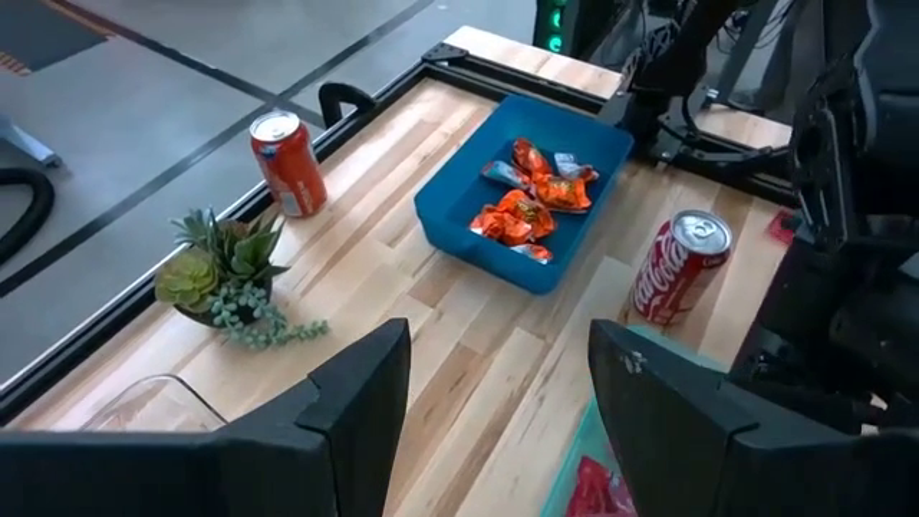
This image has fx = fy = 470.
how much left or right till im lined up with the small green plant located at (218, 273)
My estimate is 0.251 metres left.
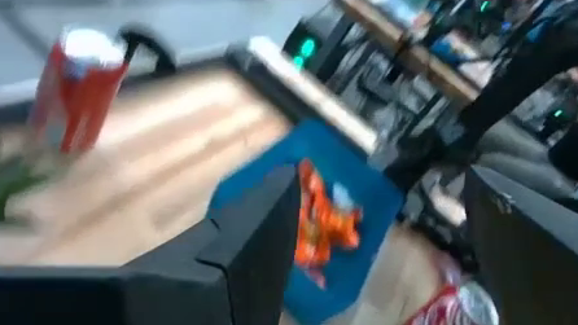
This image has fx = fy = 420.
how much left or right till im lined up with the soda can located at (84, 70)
My estimate is 0.250 metres left.
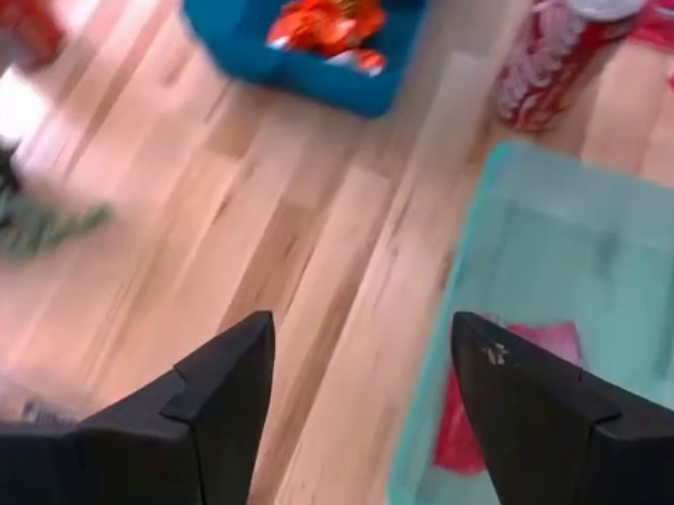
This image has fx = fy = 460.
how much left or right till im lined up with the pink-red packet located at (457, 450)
My estimate is 0.078 metres right.
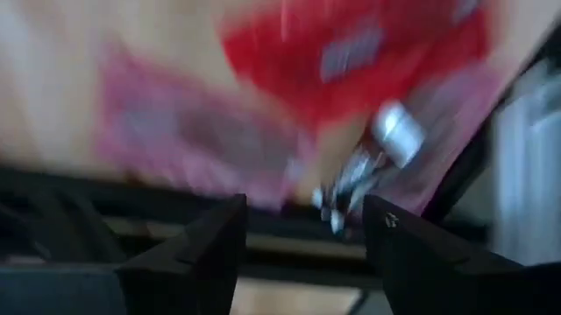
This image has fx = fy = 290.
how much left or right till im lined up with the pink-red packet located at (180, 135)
My estimate is 0.068 metres left.
